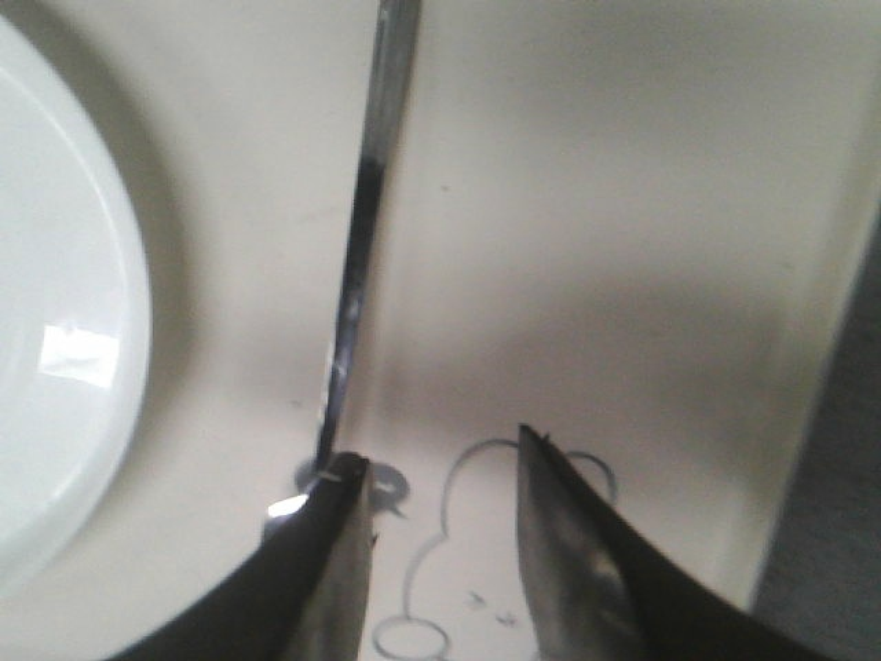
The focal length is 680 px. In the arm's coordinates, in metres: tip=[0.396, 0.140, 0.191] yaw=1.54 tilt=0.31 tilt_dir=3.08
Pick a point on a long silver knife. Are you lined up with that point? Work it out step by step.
Long silver knife: at (377, 137)
Spot straight below the gripper: (448, 420)
Gap right in the picture ≈ -0.016 m
Gap up in the picture ≈ 0.076 m
Picture right, in the arm's axes = (cos(yaw), sin(yaw)) = (cos(1.54), sin(1.54)) = (0.031, 1.000)
Picture up, in the arm's axes = (-sin(yaw), cos(yaw)) = (-1.000, 0.031)
Move = gap right × picture right + gap up × picture up = -0.016 × (0.031, 1.000) + 0.076 × (-1.000, 0.031) = (-0.076, -0.014) m
Target = tip + move = (0.396, 0.140) + (-0.076, -0.014) = (0.320, 0.126) m
Distance to move = √((-0.076)² + (-0.014)²) = 0.077 m
Lined up (within 0.02 m)? 0.077 ≥ 0.02, so no
